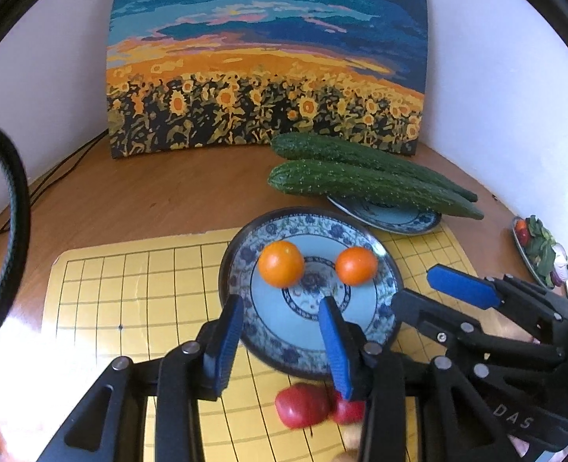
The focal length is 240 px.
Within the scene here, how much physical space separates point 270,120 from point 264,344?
0.891 feet

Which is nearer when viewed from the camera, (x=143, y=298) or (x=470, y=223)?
(x=143, y=298)

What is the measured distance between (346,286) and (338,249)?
0.037 m

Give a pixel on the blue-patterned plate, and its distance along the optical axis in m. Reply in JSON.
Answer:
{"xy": [231, 286], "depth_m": 0.168}

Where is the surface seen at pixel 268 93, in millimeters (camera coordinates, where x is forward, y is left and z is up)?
(279, 19, 181)

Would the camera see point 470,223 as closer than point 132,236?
No

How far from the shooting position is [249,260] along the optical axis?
0.189 metres

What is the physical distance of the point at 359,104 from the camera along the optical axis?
313 millimetres

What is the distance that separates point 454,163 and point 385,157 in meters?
0.335

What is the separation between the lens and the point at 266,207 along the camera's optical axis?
243 millimetres

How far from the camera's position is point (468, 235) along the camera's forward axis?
0.274 meters

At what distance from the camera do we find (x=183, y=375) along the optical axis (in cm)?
6.1

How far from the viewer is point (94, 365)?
0.115 m

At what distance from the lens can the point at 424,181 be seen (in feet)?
0.791

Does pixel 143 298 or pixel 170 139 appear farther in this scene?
pixel 170 139

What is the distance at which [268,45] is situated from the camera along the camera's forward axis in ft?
0.798

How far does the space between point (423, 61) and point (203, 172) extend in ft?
1.337

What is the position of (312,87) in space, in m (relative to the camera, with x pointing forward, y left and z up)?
(0.287, -0.039, 0.197)
